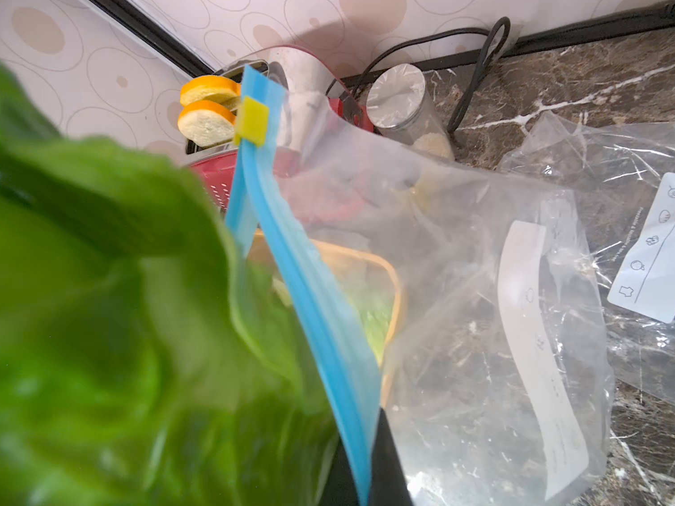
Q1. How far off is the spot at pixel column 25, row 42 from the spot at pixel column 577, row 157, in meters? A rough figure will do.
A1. 0.81 meters

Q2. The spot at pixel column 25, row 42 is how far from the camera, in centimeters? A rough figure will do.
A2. 51 centimeters

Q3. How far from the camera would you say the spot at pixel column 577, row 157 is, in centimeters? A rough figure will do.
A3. 34 centimeters

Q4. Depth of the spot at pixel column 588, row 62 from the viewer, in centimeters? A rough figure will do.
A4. 35 centimeters

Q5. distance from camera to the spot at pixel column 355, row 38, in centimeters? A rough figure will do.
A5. 52 centimeters

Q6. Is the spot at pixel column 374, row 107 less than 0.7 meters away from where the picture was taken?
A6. yes

